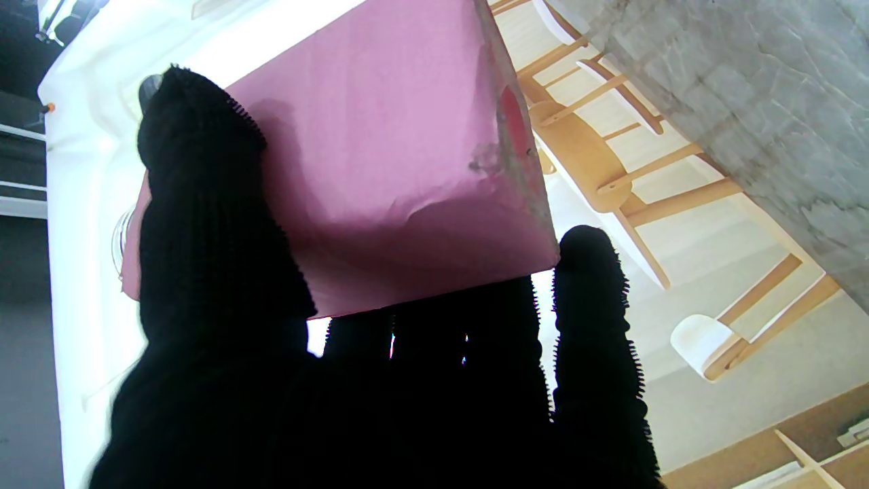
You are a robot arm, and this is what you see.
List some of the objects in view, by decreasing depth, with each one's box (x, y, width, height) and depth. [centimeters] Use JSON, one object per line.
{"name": "wooden chair", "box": [529, 101, 213, 188], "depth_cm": 42.5}
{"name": "wooden chair", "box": [671, 254, 169, 127], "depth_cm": 32.2}
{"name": "wooden shelf", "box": [663, 430, 133, 59], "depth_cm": 28.3}
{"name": "wooden shelf", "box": [775, 384, 94, 76], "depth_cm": 28.0}

